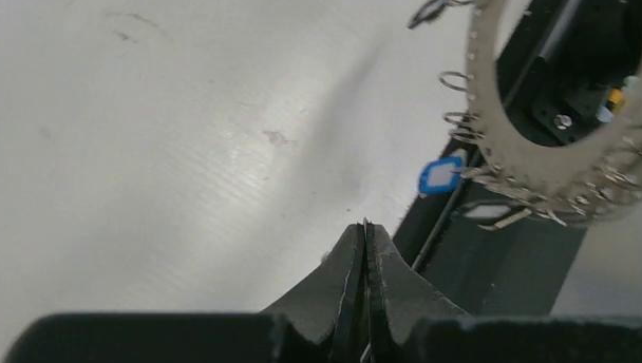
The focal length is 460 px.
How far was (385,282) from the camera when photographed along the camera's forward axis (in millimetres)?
94

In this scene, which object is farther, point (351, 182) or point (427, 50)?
point (427, 50)

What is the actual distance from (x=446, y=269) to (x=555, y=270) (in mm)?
114

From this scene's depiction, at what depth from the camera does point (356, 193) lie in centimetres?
34.7

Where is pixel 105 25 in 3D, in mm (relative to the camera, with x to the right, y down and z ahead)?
(-139, -101, 312)

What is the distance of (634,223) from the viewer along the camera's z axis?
42.7 cm

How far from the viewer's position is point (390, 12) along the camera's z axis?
0.371 meters

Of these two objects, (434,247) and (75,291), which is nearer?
(75,291)

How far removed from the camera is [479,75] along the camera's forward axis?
234mm

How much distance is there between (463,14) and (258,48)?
0.606ft

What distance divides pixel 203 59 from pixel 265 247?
0.137 metres

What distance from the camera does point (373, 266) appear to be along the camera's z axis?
104 millimetres

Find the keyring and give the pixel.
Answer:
[482, 57]

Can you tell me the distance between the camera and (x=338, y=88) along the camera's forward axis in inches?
13.86

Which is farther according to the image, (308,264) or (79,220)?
(308,264)

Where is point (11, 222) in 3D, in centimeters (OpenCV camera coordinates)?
(-18.0, 2.4, 28.8)

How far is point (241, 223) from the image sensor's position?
0.323 metres

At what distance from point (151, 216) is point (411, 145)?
196 mm
